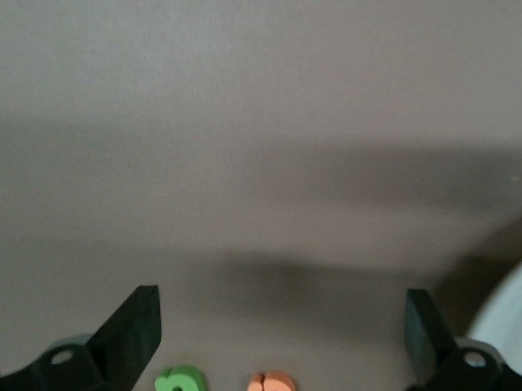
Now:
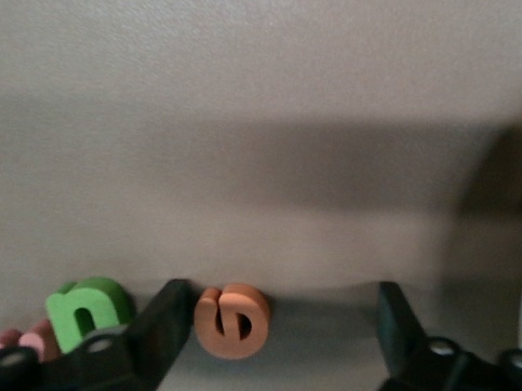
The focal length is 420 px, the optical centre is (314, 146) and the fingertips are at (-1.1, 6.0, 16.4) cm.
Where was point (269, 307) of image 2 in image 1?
[295, 387]
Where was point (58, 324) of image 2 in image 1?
out of view
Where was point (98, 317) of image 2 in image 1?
out of view
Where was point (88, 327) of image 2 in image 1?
out of view
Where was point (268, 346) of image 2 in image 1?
out of view
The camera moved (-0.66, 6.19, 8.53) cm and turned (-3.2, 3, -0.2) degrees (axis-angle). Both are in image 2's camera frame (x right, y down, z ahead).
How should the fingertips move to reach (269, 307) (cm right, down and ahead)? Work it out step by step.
In image 1: (295, 387)
Lens distortion: small
Without the rotation = (295, 387) rotated by (3.2, -3, 0.2) degrees = (273, 357)
Shift in y = 357 - 307 = 50 px
Pixels from centre = 357 - 146 = 211 px
Depth = (focal length · move down - pixels from centre · move ahead) / shift = (420 · 6.19 - 211 · 8.53) / 50 = (2599.8 - 1799.83) / 50 = 799.97 / 50 = 16.0 cm
Right of the camera = (x - centre x) · depth / focal length = (269 - 314) · 16.0 / 420 = -1.7 cm
Down from the camera = (y - centre y) · depth / focal length = (307 - 146) · 16.0 / 420 = 6.1 cm
From the fingertips = (right, down, depth) - fingertips = (-1.7, 6.1, 16.0) - (-1.1, 6.0, 16.4) = (-0.6, 0.1, -0.4) cm
Between the fingers? yes
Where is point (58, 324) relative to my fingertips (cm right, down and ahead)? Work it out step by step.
In image 1: out of view, so can't triangulate
Depth ≈ 14.4 cm
Right of the camera ≈ -8.9 cm
Down from the camera ≈ 6.2 cm
From the fingertips = (right, down, depth) - fingertips = (-8.9, 6.2, 14.4) - (-1.1, 6.0, 16.4) = (-7.8, 0.2, -2.0) cm
Between the fingers? no
